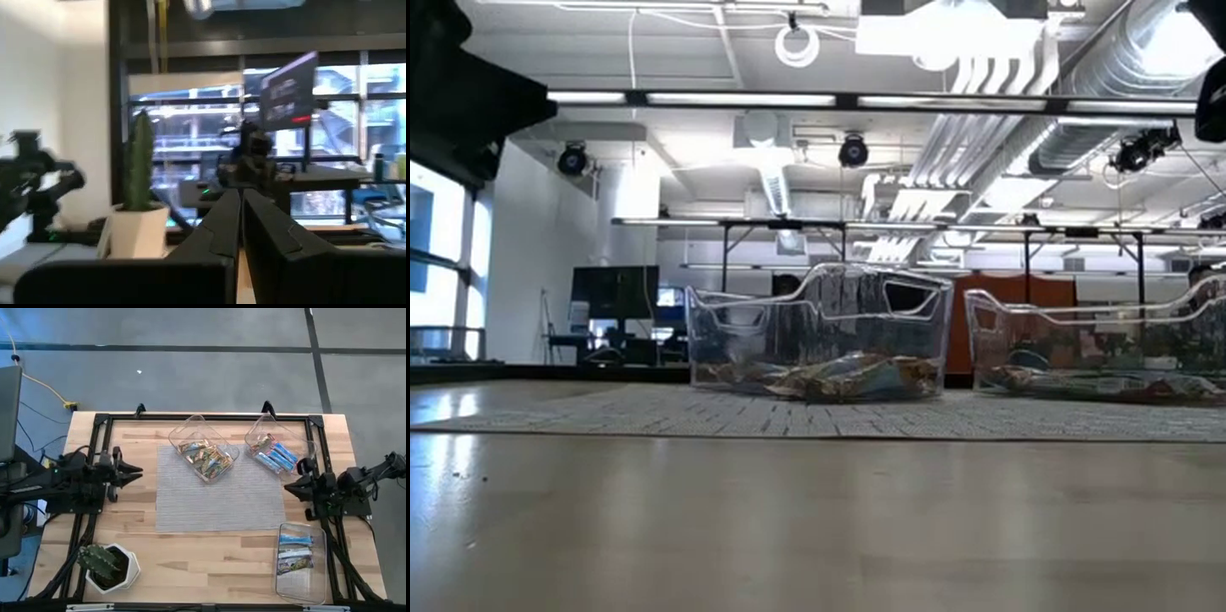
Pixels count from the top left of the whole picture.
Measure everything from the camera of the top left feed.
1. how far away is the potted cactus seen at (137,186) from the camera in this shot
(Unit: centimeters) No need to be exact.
I'd estimate 62 centimeters.
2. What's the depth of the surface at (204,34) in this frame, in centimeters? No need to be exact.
Approximately 332 centimeters.
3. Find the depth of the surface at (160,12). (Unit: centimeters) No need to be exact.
Close to 336 centimeters.
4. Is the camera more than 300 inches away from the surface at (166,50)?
no
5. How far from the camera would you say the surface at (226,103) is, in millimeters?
That's 3465 millimeters.
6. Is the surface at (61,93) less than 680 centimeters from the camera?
yes
